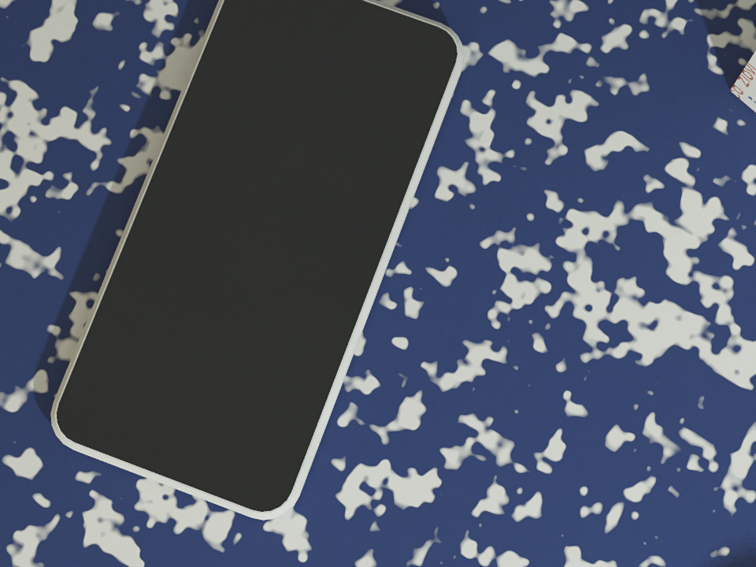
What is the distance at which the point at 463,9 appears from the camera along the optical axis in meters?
0.513

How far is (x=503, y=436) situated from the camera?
19.25 inches

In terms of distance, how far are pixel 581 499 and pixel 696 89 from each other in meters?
0.128

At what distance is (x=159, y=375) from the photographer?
0.485 meters

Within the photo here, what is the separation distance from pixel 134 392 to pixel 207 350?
0.079 ft

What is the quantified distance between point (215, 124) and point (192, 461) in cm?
10.0

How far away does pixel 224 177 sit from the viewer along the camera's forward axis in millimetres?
496

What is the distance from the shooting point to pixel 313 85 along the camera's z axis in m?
0.501

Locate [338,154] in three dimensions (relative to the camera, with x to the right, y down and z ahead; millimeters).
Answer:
(-12, -38, 497)

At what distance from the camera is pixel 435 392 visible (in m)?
0.492

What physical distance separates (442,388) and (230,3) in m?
0.132

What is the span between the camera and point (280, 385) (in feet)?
1.589

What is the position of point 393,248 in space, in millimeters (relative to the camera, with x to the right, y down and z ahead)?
(5, -10, 496)

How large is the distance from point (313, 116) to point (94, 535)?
13.8 cm

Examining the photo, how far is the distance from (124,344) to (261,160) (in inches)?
2.64

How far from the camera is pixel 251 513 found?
0.478m

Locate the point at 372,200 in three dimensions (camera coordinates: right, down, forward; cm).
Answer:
(-0.2, -2.4, 49.4)

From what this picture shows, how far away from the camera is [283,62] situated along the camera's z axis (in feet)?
1.647
